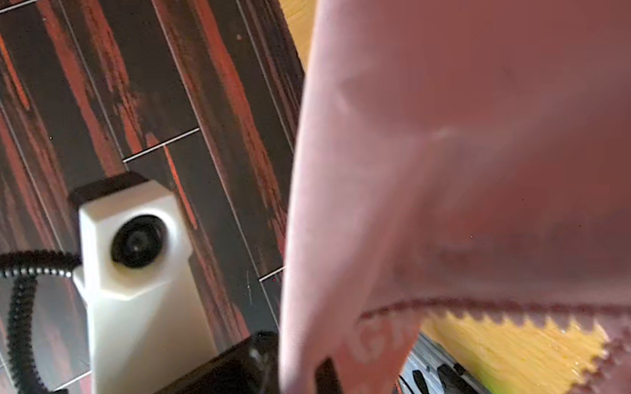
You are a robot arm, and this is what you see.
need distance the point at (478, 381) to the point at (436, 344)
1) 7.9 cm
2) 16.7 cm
1)

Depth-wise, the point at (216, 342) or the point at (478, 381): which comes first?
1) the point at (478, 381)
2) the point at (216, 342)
1)

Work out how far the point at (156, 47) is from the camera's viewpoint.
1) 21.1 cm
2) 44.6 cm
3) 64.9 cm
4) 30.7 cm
3)

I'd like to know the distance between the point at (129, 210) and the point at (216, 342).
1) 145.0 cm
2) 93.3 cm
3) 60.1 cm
3)

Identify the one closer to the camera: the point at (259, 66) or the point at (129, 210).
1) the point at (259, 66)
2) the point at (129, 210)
2)

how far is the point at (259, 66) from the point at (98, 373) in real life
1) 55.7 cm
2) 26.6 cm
1)

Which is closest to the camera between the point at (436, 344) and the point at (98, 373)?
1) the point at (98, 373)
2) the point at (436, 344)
1)

